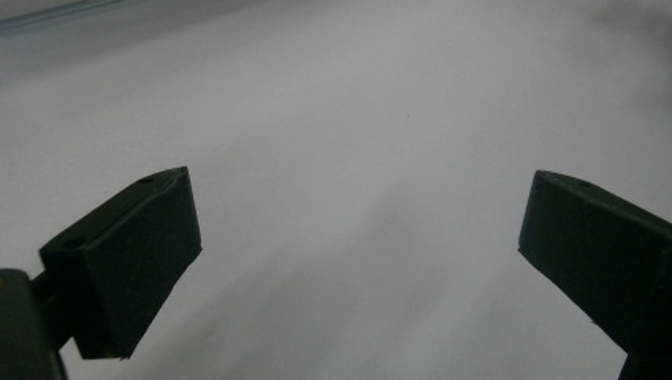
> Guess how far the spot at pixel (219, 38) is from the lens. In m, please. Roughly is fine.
0.20m
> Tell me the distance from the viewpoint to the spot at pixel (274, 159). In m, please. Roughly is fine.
0.16m
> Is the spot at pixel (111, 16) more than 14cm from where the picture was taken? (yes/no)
yes
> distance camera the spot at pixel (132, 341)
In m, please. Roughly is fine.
0.07m
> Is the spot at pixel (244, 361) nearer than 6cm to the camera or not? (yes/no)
no
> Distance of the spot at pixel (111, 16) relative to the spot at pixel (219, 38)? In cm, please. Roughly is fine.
6cm
